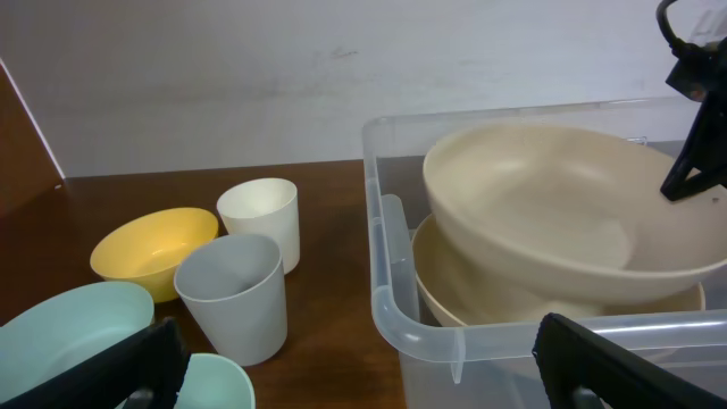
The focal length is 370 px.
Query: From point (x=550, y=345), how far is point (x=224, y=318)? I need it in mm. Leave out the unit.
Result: 216
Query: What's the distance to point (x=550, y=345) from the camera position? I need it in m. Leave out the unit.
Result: 0.090
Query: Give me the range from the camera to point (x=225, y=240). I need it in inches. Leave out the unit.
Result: 11.5
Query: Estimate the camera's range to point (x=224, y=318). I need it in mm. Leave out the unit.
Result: 248
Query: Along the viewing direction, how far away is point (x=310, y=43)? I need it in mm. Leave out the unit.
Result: 545
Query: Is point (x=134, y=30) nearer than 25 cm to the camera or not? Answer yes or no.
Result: no
